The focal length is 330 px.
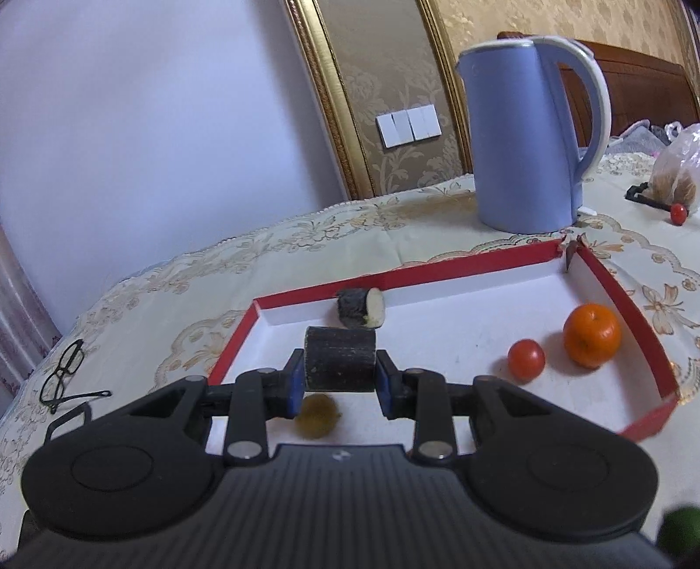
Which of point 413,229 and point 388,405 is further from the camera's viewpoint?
point 413,229

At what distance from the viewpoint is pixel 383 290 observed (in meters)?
0.298

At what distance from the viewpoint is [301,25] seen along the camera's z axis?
638 millimetres

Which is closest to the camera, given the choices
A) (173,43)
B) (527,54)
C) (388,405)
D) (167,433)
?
(167,433)

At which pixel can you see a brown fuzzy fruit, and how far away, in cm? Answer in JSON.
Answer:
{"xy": [317, 416], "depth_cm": 19.4}

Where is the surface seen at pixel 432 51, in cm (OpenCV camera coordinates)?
(25.6, -63.2, 72.8)

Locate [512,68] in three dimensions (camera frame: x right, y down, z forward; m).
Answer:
(0.184, -0.225, 0.264)

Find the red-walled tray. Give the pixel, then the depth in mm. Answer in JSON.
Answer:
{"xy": [460, 267], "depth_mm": 278}

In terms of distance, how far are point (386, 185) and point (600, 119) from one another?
66.1 centimetres

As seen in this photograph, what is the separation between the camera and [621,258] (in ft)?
0.801

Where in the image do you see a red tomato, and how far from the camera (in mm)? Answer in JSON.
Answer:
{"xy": [526, 359], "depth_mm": 178}

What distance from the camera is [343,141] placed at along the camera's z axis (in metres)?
0.786

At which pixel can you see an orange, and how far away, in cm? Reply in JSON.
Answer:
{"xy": [592, 335], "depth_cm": 15.9}

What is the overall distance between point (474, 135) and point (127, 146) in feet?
3.014

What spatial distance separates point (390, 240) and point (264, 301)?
7.75 inches

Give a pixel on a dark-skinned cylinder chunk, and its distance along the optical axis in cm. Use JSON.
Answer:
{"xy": [340, 355], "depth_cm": 13.7}

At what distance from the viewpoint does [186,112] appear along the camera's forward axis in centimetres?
76.3

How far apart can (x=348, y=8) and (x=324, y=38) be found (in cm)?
12.6

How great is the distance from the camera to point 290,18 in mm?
636

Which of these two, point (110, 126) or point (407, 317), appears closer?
point (407, 317)

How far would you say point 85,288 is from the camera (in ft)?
2.921

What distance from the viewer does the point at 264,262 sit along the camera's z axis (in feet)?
1.606
